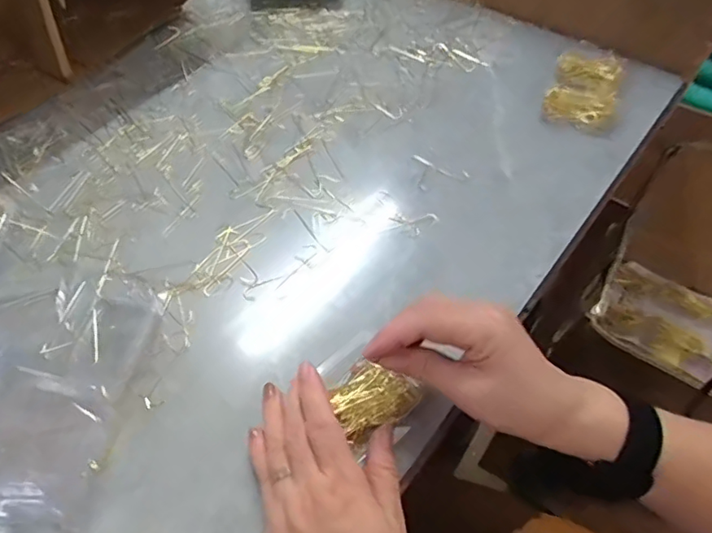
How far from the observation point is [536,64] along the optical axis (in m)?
0.68

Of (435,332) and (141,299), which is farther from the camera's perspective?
(141,299)

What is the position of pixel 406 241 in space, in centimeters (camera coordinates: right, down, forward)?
(4.5, -2.2, 49.1)

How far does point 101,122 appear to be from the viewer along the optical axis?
580 millimetres

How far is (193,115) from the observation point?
23.29 inches

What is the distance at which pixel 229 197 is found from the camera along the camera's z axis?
0.51 meters

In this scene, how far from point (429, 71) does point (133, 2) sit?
40.9 centimetres

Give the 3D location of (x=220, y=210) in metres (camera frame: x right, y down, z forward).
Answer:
(-0.127, -0.053, 0.502)

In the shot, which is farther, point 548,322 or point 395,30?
point 395,30

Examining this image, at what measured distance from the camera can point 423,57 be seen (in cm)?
69.6

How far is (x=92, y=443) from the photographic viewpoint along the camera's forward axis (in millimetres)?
358

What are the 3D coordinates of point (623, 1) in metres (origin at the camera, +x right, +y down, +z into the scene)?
(0.326, -0.324, 0.695)

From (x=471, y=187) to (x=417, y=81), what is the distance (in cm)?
19.4

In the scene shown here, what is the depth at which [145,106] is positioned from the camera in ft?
1.99

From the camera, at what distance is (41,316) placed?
0.41 metres

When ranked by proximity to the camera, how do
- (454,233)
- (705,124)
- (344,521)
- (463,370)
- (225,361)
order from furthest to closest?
(705,124), (454,233), (225,361), (463,370), (344,521)

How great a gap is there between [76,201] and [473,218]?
37.4 cm

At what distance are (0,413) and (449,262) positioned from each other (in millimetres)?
369

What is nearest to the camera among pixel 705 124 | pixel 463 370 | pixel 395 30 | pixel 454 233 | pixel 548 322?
pixel 463 370

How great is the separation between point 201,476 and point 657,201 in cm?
69.6

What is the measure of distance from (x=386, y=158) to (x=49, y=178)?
13.28 inches

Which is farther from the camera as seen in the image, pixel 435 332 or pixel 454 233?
pixel 454 233

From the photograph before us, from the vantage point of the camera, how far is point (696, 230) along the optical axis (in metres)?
0.77
